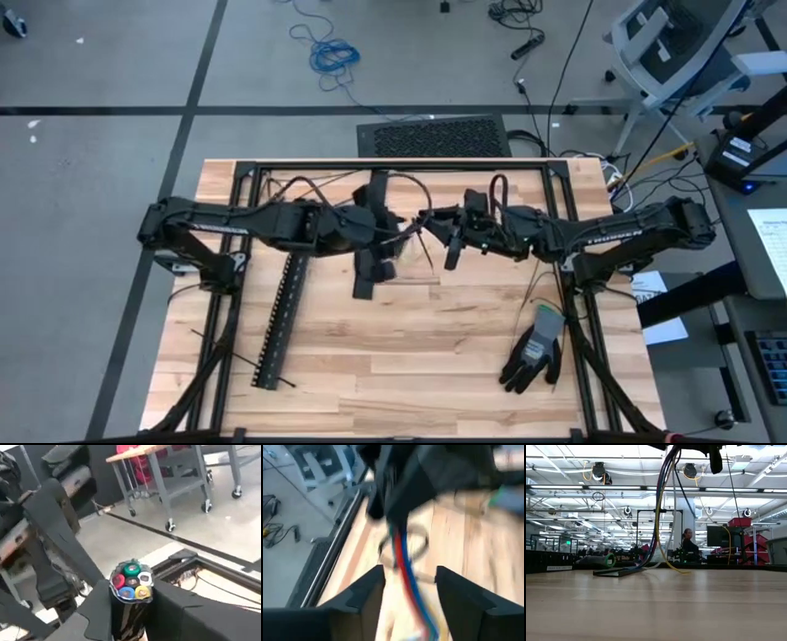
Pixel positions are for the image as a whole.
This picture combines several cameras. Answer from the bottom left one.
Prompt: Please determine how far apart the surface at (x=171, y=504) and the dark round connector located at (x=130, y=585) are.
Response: roughly 13.3 feet

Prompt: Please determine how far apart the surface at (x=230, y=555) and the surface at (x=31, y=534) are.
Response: roughly 7.8 feet

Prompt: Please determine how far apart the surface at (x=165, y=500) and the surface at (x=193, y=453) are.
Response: roughly 2.6 feet

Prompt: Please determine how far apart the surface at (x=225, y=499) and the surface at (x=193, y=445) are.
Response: roughly 2.7 feet

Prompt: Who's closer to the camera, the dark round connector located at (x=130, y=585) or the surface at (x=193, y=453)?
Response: the dark round connector located at (x=130, y=585)

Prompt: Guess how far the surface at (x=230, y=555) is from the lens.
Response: roughly 7.7 feet

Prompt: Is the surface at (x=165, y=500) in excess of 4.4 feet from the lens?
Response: yes

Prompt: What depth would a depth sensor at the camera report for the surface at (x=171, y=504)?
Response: roughly 13.3 feet

